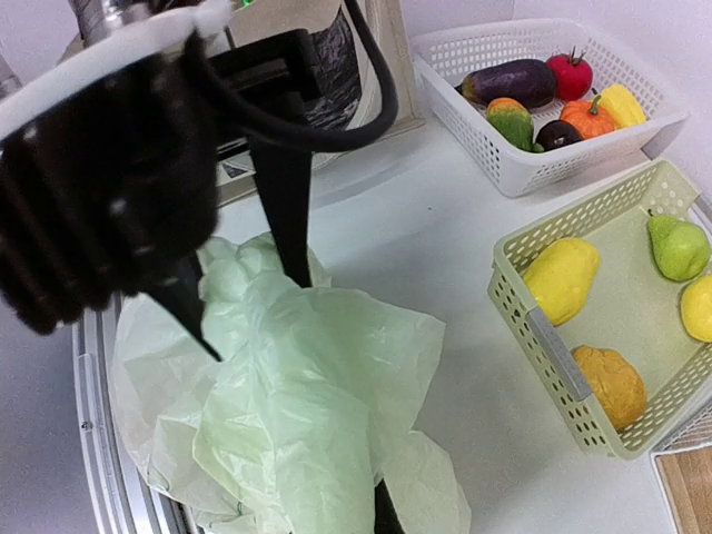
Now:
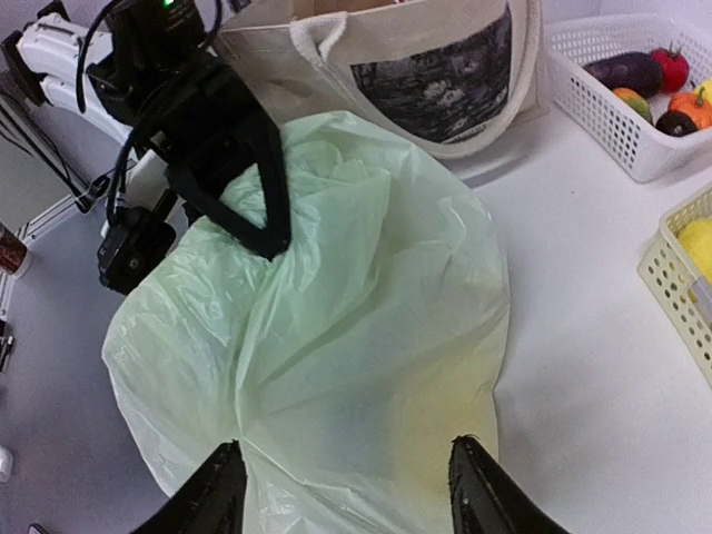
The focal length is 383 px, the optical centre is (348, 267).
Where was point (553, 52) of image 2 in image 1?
[422, 65]
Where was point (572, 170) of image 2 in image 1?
[435, 185]
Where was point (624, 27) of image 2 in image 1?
[522, 33]
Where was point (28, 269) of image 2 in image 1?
out of view
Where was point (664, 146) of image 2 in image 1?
[524, 164]
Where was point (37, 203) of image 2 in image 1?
out of view
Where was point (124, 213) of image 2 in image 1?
moved
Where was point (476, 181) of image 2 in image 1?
[331, 199]
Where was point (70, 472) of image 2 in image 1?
out of view
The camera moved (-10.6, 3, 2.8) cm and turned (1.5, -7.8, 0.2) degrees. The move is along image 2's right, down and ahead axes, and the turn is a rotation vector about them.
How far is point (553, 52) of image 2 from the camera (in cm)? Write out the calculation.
Match in image 1: (422, 65)
Lens distortion: too large to triangulate
Depth ≈ 36.7 cm
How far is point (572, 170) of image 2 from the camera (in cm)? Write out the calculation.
Match in image 1: (435, 185)
Lens distortion: too large to triangulate
Depth ≈ 39.7 cm
